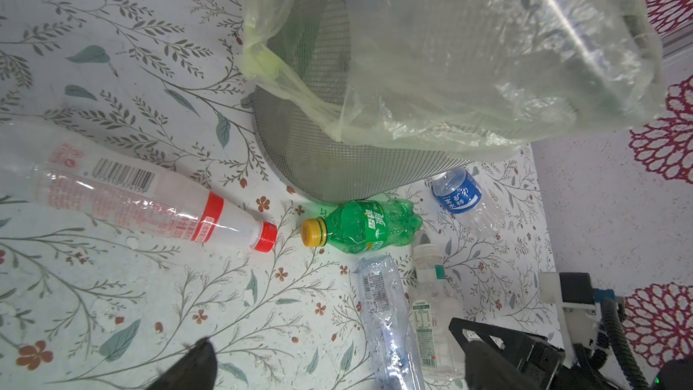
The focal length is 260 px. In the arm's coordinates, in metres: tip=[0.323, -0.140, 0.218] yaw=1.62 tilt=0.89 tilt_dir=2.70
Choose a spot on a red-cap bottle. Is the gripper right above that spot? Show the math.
Red-cap bottle: pixel (132, 200)
Spot straight below the gripper: (244, 313)
Error right in the picture ~ -0.099 m
Error up in the picture ~ 0.083 m
Picture right, in the arm's axes = (cos(yaw), sin(yaw)) = (cos(1.62), sin(1.62)) = (-0.049, 0.999)
Picture up, in the arm's axes = (-sin(yaw), cos(yaw)) = (-0.999, -0.049)
Move = error right * picture right + error up * picture up = -0.099 * (-0.049, 0.999) + 0.083 * (-0.999, -0.049) = (-0.078, -0.103) m
Goal = tip + move = (0.323, -0.140) + (-0.078, -0.103) = (0.245, -0.243) m
Distance to move = sqrt((-0.078)**2 + (-0.103)**2) = 0.129 m
Lined up (within 0.02 m)? 0.129 >= 0.02, so no
